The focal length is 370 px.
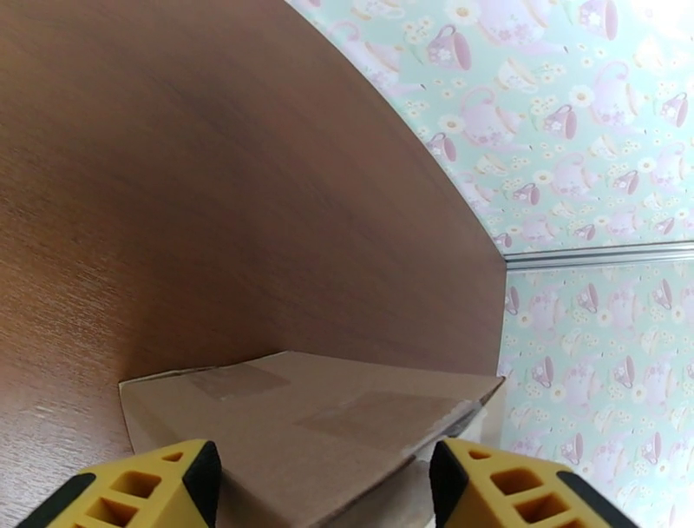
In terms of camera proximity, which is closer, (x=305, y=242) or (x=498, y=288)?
(x=305, y=242)

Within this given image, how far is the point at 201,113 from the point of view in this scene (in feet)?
0.744

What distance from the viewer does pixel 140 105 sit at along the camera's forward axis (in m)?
0.192

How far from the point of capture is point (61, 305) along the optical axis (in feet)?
0.514

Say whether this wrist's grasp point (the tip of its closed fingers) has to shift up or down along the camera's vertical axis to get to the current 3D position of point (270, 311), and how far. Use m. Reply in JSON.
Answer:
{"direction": "up", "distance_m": 0.021}

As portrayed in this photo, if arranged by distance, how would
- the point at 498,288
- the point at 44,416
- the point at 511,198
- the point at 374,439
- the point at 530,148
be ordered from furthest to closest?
the point at 498,288 → the point at 511,198 → the point at 530,148 → the point at 44,416 → the point at 374,439

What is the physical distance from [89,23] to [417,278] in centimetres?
41.9

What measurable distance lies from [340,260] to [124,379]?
0.679 ft

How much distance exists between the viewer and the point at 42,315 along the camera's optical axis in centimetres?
14.8

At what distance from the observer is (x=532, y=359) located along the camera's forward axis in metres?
0.689

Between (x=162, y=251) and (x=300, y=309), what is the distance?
0.121m

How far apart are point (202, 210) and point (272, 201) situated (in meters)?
0.061

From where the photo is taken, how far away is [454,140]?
0.497 m

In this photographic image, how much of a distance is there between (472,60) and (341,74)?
162 millimetres

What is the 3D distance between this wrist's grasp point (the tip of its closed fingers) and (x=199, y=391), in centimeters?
11.3

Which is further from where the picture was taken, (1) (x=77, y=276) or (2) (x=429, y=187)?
(2) (x=429, y=187)

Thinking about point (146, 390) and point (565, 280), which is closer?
point (146, 390)

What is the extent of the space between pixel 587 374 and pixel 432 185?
53.1 centimetres

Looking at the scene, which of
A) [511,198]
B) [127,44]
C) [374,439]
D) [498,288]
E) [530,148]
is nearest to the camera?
[374,439]

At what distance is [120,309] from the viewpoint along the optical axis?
7.25 inches

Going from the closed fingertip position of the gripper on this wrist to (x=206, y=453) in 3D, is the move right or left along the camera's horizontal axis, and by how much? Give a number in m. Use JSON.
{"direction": "left", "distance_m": 0.033}

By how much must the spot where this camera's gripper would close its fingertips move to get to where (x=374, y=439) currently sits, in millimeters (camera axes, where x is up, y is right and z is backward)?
(-6, 13, -21)

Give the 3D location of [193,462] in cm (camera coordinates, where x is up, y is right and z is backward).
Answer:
(-4.5, -3.2, -7.4)

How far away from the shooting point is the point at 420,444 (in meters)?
0.104

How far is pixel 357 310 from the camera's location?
13.39 inches

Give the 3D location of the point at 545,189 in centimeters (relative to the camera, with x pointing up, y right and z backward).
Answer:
(14.5, 37.4, -53.4)

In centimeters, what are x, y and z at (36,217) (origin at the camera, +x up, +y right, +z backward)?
(3.0, -15.8, -14.6)
